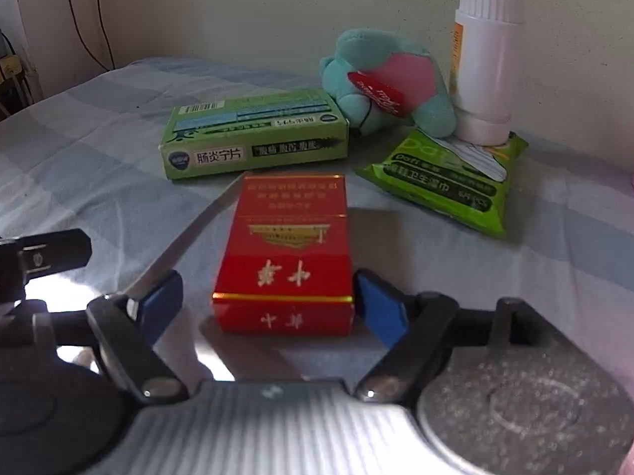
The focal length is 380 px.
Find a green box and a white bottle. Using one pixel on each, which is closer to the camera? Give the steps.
Green box: at (255, 134), depth ≈ 23.8 cm
White bottle: at (485, 61), depth ≈ 18.9 cm
Compare the depths: 18.9 < 23.8
Answer: white bottle
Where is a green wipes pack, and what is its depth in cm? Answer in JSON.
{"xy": [448, 176], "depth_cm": 20.7}
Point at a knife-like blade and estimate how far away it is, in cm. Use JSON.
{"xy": [192, 236], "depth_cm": 21.2}
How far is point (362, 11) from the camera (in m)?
0.33
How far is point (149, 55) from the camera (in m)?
0.56
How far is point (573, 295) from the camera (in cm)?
14.8
